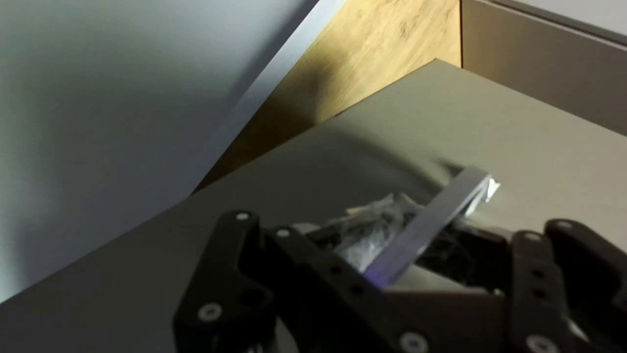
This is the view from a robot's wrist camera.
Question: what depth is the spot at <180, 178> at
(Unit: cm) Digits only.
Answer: 37.4

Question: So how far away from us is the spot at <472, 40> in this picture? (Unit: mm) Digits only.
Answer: 613

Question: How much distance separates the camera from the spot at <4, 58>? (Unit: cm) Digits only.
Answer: 27.0

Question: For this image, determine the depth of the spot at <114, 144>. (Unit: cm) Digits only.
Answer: 35.4

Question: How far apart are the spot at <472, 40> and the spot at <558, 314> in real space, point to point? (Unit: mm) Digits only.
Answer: 634

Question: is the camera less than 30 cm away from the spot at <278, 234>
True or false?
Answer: True.

